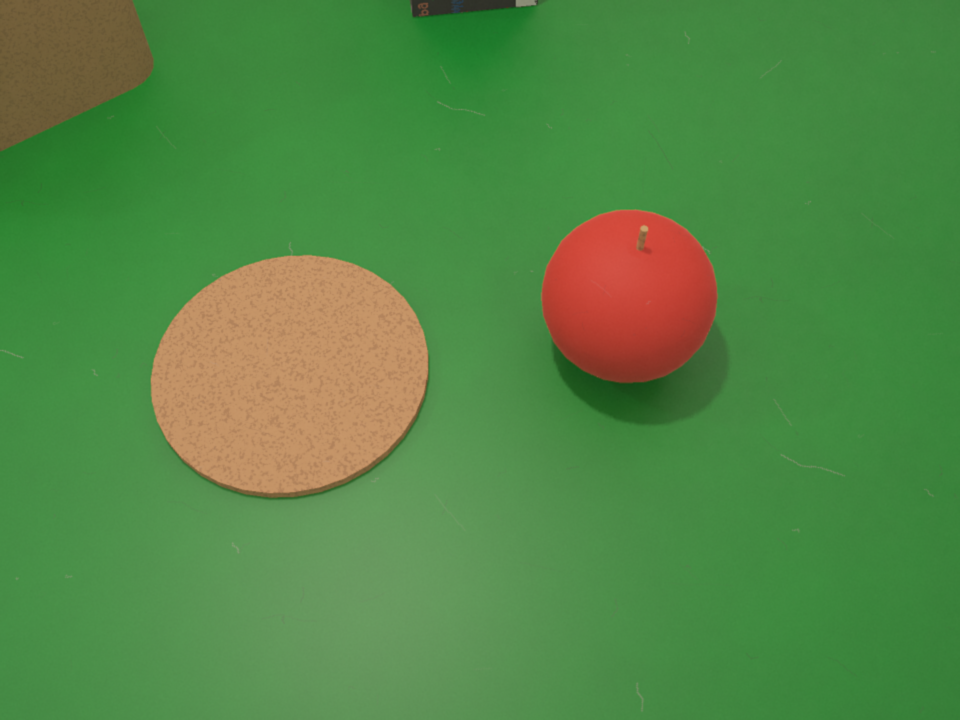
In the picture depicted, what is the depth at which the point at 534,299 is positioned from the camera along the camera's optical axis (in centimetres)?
38.6

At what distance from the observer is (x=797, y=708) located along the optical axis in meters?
0.306

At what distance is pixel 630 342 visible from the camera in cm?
32.6

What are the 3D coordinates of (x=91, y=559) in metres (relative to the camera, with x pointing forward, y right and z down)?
(0.330, -0.131, 0.067)

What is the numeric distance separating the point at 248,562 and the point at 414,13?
0.276m

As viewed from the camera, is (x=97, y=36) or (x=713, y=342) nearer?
(x=713, y=342)

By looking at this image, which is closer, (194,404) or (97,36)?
(194,404)

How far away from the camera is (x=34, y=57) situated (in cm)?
40.4

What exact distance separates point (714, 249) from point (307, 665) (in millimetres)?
225

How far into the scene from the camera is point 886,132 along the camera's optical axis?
1.421 ft

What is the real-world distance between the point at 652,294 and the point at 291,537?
0.482ft

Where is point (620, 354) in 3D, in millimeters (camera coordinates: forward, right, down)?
(330, 47, -2)

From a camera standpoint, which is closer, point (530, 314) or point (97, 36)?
point (530, 314)

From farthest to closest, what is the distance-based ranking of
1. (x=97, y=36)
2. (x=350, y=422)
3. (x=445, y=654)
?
(x=97, y=36) → (x=350, y=422) → (x=445, y=654)

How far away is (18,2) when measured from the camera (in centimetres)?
38.3

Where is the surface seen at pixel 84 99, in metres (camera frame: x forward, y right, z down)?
(0.433, -0.175, -0.115)

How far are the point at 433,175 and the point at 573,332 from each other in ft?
0.398

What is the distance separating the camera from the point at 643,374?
0.338 m

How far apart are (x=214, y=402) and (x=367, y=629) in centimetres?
10.2

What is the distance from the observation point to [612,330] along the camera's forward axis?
325mm

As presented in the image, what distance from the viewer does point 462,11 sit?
47.1cm

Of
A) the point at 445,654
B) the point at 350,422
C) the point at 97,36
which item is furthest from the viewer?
the point at 97,36

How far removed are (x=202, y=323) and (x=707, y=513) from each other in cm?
20.0
